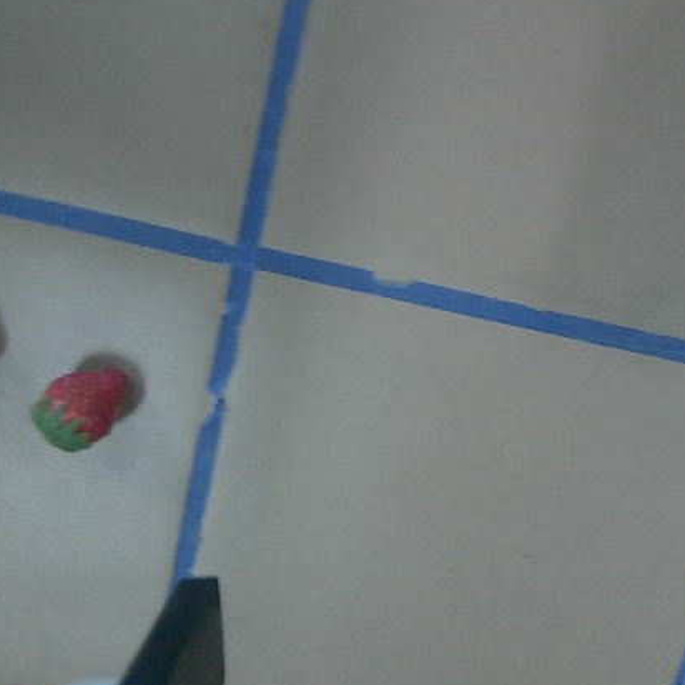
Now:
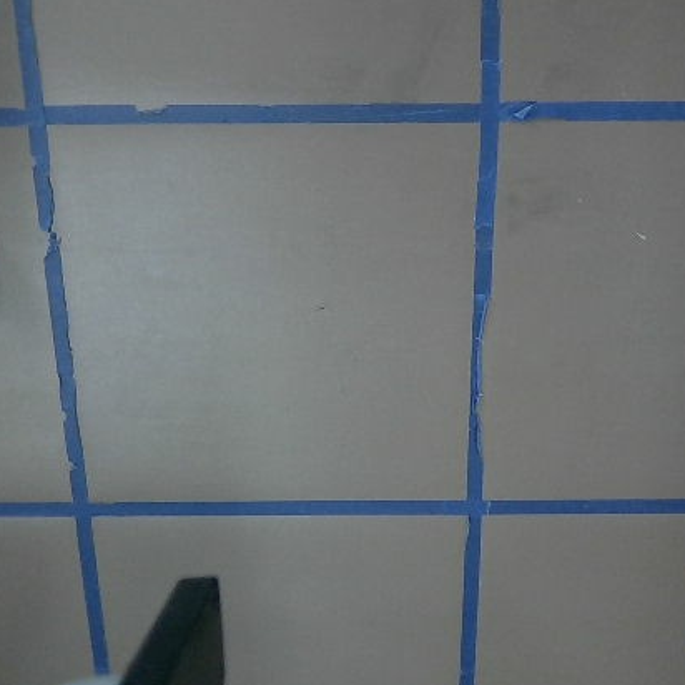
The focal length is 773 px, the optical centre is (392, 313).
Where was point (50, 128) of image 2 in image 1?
[258, 275]
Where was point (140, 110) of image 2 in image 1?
[378, 279]
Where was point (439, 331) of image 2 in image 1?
[660, 612]
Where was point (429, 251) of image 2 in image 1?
[679, 519]
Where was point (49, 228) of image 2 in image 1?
[218, 391]
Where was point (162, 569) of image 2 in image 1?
out of view
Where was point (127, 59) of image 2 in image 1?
[381, 215]
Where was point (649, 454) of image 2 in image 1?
out of view
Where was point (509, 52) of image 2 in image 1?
out of view
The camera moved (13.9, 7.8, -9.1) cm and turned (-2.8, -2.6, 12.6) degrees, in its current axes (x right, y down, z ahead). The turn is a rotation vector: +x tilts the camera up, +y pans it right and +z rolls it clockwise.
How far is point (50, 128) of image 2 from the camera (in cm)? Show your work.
Same point in image 1: (258, 275)
Lens distortion: small
Without the rotation = (258, 275) rotated by (2.8, 2.6, -12.6) degrees = (284, 264)
Parallax in x = 284 - 50 = 234 px
Pixels from centre = 284 - 392 = -108 px
Depth = (focal length · move right - pixels from centre · move ahead) / parallax = (773 · 13.9 - (-108) · (-9.1)) / 234 = (10744.7 - 982.8) / 234 = 9761.9 / 234 = 41.7 cm
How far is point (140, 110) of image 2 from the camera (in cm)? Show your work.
Same point in image 1: (378, 279)
Lens distortion: small
Without the rotation = (378, 279) rotated by (2.8, 2.6, -12.6) degrees = (402, 241)
Parallax in x = 402 - 140 = 262 px
Pixels from centre = 402 - 392 = 10 px
Depth = (focal length · move right - pixels from centre · move ahead) / parallax = (773 · 13.9 - 10 · (-9.1)) / 262 = (10744.7 - (-91)) / 262 = 10835.7 / 262 = 41.4 cm
